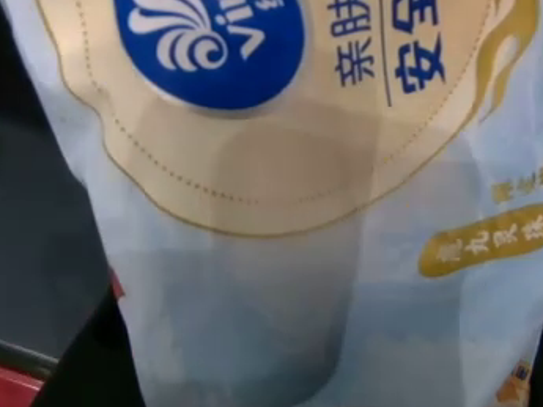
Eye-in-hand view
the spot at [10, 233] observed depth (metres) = 0.295
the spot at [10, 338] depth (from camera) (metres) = 0.269
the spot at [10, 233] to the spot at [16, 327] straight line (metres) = 0.056
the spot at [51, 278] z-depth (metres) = 0.288
